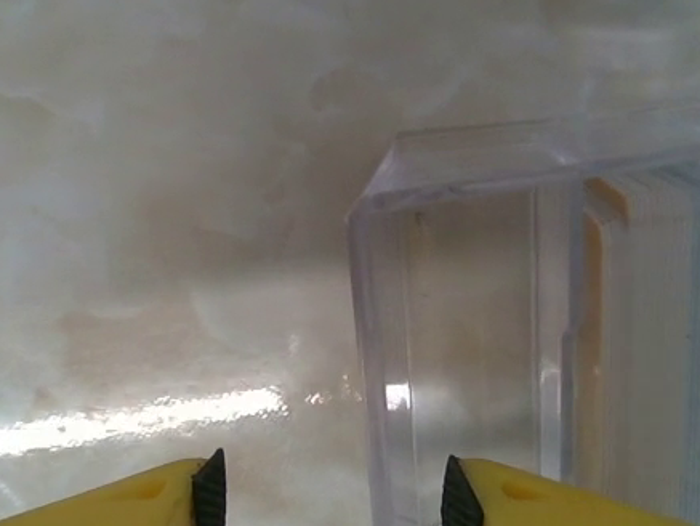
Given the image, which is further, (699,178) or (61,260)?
(699,178)

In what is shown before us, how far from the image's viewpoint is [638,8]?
0.472 feet

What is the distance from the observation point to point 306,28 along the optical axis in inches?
5.11

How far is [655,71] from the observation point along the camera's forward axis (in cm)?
14.8

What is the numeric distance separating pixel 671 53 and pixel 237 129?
0.337 feet

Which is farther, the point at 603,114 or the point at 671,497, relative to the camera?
the point at 671,497

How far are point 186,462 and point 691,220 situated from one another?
137 mm

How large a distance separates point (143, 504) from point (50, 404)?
0.08m

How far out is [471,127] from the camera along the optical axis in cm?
14.2

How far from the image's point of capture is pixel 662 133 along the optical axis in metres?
0.15

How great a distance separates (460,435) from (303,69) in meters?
0.10

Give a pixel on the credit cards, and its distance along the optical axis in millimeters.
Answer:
(659, 340), 169 millimeters

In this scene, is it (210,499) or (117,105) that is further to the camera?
(117,105)

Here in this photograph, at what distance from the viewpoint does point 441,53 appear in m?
0.14

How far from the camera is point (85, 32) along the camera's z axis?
4.78 inches

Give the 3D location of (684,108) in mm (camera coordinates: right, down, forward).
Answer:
(80, -37, 152)

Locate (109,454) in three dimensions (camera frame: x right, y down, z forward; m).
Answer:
(-0.056, 0.044, 0.144)

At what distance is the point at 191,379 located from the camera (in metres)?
0.14

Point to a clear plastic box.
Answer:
[458, 340]
